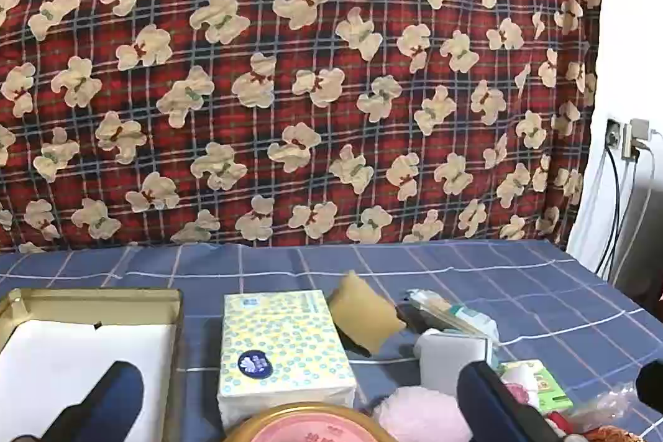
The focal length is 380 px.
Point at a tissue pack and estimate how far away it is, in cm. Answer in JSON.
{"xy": [281, 353], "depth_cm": 26.1}
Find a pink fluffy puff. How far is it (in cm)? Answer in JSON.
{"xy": [424, 428], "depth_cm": 22.2}
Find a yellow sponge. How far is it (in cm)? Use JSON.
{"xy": [365, 319], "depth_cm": 33.0}
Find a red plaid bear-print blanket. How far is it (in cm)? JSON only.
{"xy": [210, 48], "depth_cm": 42.6}
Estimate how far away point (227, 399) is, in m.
0.228
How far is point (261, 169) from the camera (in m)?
0.524
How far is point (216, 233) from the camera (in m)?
0.560
